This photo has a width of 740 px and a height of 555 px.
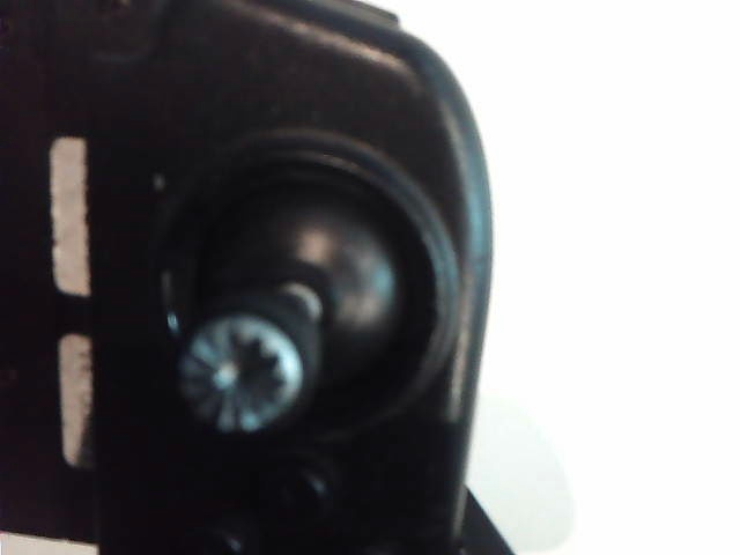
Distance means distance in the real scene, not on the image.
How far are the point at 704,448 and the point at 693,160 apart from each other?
2.22 inches

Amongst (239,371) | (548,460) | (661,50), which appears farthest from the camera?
(548,460)

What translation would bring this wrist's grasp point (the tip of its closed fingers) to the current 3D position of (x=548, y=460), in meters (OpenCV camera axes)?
(0.044, 0.000, 0.011)

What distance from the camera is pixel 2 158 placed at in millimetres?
65

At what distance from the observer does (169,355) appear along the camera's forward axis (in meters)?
0.06

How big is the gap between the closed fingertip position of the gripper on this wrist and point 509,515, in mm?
42

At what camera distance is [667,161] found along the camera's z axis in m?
0.09

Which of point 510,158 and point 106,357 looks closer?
point 106,357

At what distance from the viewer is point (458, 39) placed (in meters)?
0.09

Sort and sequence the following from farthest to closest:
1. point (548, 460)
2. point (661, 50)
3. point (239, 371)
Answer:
point (548, 460), point (661, 50), point (239, 371)

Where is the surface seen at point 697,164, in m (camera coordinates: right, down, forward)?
(0.053, -0.018, 0.087)

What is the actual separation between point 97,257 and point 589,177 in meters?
0.07

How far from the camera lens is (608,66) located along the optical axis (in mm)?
84

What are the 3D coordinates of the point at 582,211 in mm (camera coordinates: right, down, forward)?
(36, -11, 91)

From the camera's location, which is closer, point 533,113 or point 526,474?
point 533,113

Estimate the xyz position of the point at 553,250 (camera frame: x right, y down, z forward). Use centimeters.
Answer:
(3.1, -0.5, 9.4)

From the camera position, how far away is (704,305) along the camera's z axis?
95 millimetres

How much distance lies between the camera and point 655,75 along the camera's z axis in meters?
0.08

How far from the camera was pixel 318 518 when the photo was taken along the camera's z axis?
62 millimetres

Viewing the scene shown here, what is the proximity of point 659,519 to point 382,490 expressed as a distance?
0.258 ft

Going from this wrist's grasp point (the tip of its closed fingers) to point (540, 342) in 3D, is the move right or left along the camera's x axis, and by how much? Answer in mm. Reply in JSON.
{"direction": "right", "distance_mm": 40}

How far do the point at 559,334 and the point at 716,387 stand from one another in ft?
0.10

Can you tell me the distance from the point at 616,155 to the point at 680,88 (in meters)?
0.01

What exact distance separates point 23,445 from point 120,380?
0.089ft

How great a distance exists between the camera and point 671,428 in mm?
103

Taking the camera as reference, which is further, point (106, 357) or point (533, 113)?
point (533, 113)
